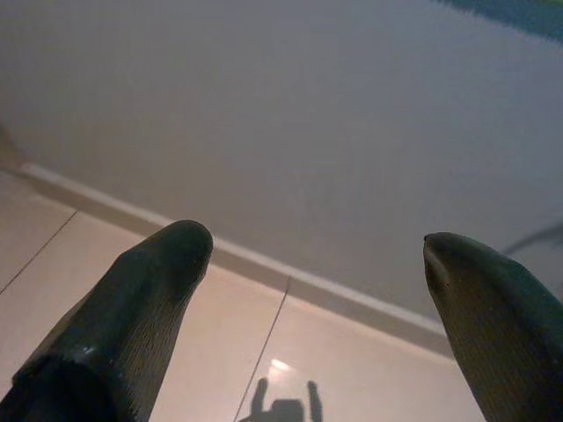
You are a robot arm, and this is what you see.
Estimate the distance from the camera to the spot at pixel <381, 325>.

75.5 centimetres

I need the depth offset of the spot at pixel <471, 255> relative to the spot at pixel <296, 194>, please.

-49.0 centimetres

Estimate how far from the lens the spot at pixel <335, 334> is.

79.0 centimetres

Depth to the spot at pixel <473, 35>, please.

28.8 centimetres

